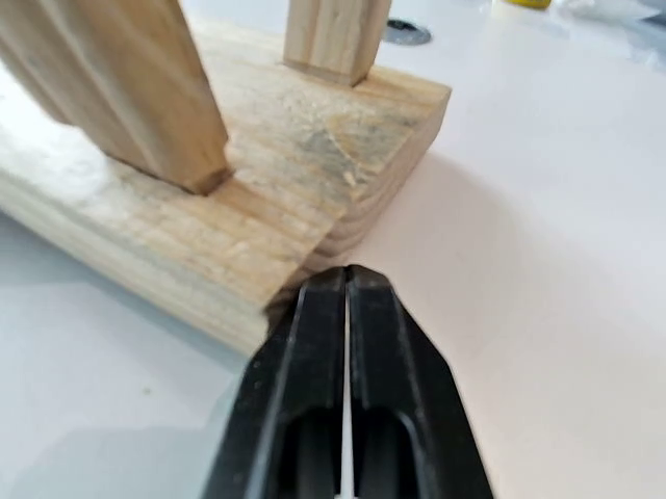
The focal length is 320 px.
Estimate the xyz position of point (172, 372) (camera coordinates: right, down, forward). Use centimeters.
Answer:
(-4.8, 3.1, 9.0)

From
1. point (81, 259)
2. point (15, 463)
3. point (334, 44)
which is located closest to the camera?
point (15, 463)

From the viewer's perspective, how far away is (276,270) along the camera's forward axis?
7.7 cm

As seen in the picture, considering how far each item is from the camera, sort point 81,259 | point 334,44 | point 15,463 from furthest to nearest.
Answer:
point 334,44
point 81,259
point 15,463

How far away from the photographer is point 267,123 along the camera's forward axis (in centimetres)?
11.6

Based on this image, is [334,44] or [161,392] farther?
[334,44]

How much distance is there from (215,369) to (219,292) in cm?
2.8

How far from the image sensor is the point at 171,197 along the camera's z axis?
8.7 cm

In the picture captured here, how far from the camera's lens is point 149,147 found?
0.079 metres

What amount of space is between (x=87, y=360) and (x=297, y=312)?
0.067 metres

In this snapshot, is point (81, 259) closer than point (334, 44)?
Yes

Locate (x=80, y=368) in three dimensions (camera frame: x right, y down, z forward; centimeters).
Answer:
(-7.2, 2.9, 8.8)

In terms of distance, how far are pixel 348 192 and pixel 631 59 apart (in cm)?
42.9

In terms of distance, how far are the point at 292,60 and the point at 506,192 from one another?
4.60 inches

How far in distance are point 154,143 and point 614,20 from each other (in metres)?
0.644

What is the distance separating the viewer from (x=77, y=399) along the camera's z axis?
0.084m

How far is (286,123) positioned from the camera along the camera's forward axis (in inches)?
4.59

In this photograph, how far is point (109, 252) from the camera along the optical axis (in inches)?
3.65

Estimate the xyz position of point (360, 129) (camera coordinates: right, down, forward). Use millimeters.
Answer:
(8, -51, 119)

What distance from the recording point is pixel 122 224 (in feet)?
0.275

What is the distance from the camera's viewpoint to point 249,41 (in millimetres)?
165

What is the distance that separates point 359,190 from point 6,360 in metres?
0.113

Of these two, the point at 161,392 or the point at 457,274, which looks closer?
the point at 161,392
